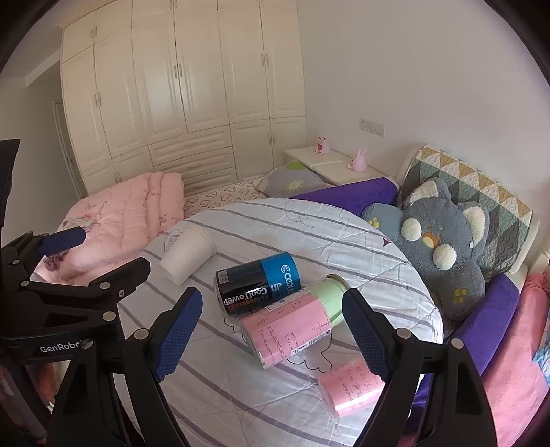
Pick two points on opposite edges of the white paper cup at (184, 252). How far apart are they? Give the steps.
Physical size ≈ 6.0 cm
Opposite edges: (174, 242), (199, 267)
Size in pixels = √((199 - 174)² + (267 - 242)²) = 35 px
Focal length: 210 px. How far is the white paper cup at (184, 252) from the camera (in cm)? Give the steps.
Depth = focal length · physical size / size in pixels = 210 · 6.0 / 35 = 36.0 cm
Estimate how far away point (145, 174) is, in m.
1.36
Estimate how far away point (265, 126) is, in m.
1.90
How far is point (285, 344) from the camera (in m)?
0.20
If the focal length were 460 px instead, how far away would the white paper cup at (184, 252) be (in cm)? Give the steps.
Depth = focal length · physical size / size in pixels = 460 · 6.0 / 35 = 78.9 cm
